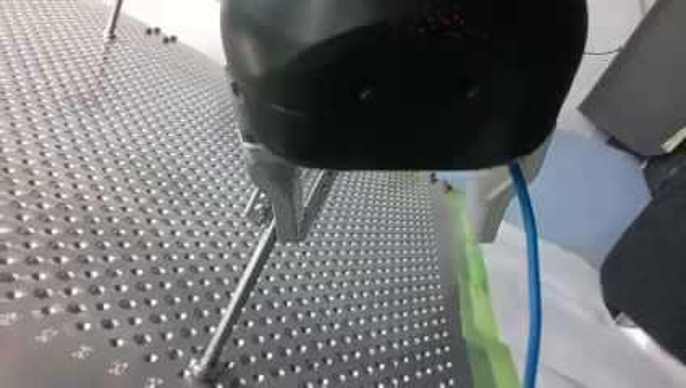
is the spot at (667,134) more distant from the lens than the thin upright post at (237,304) Yes
